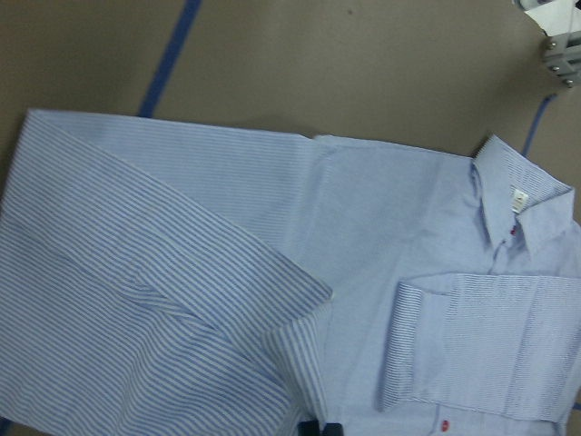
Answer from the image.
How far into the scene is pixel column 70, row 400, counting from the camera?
265 mm.
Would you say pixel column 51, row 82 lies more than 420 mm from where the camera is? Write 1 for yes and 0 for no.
0
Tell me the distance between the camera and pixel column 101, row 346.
270 mm.
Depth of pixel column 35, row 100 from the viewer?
265 mm.
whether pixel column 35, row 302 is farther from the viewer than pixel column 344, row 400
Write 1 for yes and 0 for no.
0
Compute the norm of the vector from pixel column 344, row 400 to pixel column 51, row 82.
360 mm.
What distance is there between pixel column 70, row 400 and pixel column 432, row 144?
386 mm.
